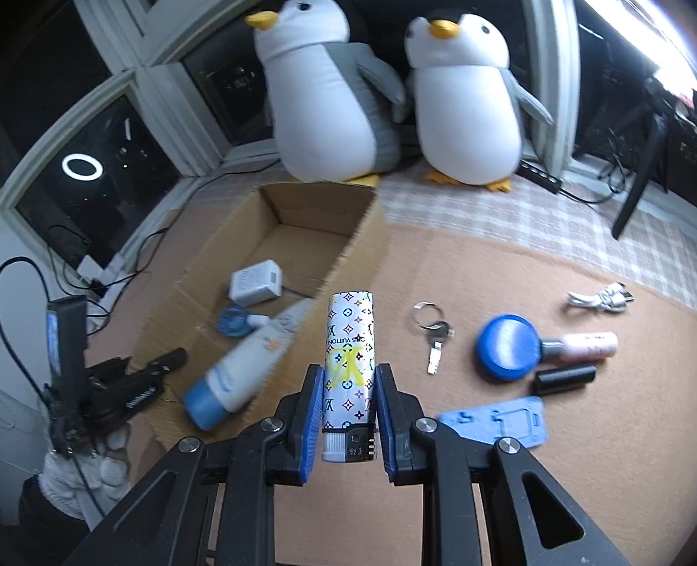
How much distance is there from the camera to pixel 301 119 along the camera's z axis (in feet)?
0.929

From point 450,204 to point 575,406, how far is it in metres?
0.239

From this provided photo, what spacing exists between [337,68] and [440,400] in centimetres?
33.7

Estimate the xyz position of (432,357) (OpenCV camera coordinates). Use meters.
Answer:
(0.063, 0.056, 0.195)

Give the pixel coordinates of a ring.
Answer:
[434, 331]

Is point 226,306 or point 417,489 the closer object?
point 417,489

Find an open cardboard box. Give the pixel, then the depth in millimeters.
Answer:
(360,242), 204 millimeters

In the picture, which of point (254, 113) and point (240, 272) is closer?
point (240, 272)

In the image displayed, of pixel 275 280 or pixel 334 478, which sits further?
pixel 275 280

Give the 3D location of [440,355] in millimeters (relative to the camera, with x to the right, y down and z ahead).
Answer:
(69, 54, 194)

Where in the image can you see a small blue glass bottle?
(234, 323)

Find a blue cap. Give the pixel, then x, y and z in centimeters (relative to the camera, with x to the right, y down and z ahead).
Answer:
(205, 405), at (-11.2, 9.4, 17.9)

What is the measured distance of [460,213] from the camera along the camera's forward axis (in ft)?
0.900

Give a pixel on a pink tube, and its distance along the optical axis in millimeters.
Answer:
[583,346], 141 millimeters

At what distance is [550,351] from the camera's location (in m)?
0.153

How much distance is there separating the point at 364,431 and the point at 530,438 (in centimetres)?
13.1

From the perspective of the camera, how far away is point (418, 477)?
0.199 ft

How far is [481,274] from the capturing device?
22.3cm

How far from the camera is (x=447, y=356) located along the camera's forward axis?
0.631 ft

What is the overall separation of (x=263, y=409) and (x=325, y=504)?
0.089 m

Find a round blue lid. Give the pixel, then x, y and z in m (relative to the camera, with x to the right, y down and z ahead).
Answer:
[507, 346], at (0.114, 0.044, 0.168)

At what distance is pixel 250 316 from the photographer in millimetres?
246

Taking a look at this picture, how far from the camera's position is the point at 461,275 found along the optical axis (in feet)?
0.750
